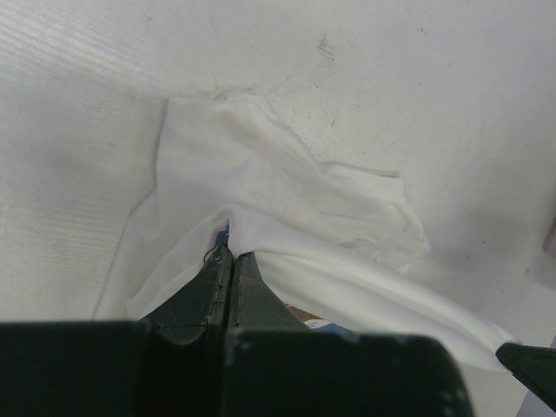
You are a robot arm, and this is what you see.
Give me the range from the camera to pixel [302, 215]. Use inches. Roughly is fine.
12 in

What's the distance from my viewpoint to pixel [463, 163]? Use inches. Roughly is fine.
16 in

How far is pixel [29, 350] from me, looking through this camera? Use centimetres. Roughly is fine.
3 cm

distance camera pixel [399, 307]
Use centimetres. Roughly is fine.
25 cm

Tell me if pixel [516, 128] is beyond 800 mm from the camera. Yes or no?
no

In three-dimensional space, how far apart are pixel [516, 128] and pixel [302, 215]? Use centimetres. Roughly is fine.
29 cm

